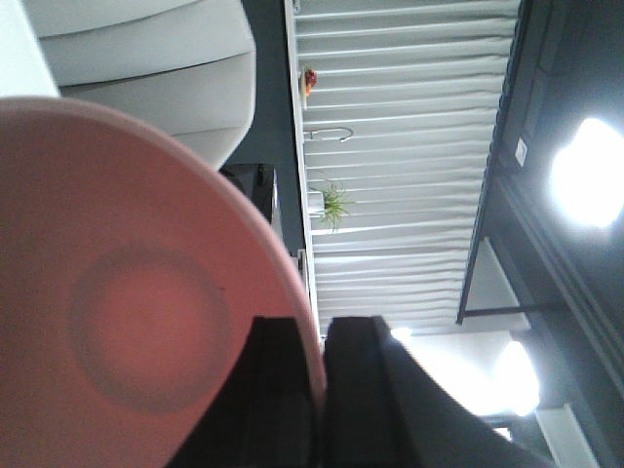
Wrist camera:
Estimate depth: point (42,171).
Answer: 141 mm
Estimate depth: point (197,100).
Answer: 1035 mm
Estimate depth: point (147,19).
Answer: 895 mm
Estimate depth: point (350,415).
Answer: 84 mm
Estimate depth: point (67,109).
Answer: 121 mm
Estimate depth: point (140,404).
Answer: 166 mm
